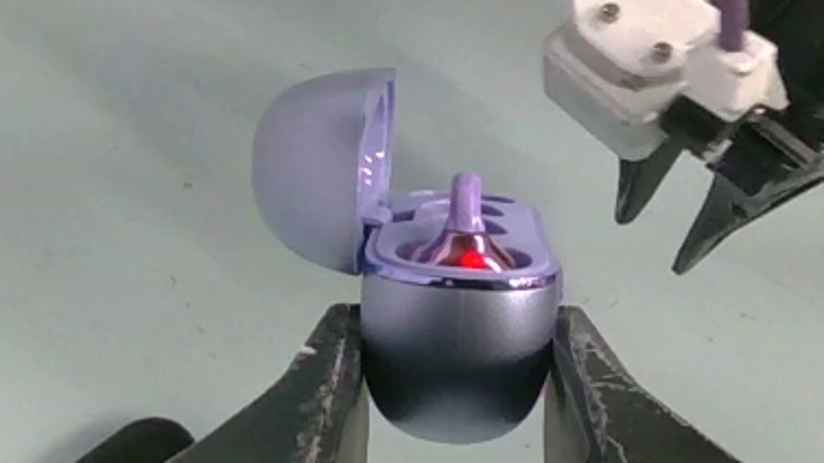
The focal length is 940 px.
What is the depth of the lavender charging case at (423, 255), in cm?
12.8
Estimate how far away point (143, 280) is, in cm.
45.3
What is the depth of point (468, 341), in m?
0.120
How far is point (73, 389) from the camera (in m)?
0.416
